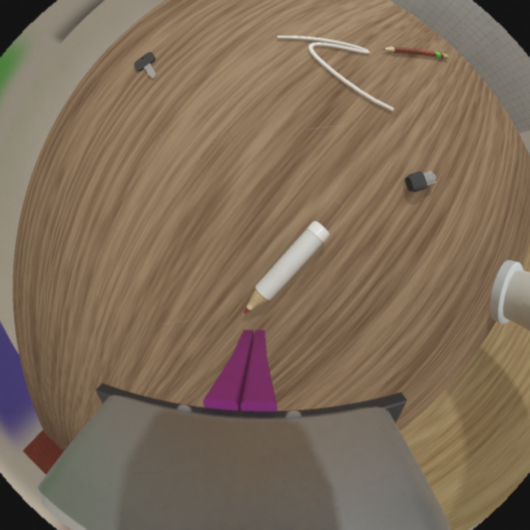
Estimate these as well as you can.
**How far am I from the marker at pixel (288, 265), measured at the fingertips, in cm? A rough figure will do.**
Roughly 5 centimeters

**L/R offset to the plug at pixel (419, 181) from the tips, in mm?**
Right 139 millimeters

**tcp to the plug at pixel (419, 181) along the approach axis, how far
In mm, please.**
Roughly 22 millimeters

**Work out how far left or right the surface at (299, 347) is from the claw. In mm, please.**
Right 38 millimeters

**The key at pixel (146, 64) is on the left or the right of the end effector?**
Left

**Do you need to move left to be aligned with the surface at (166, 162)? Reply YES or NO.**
YES

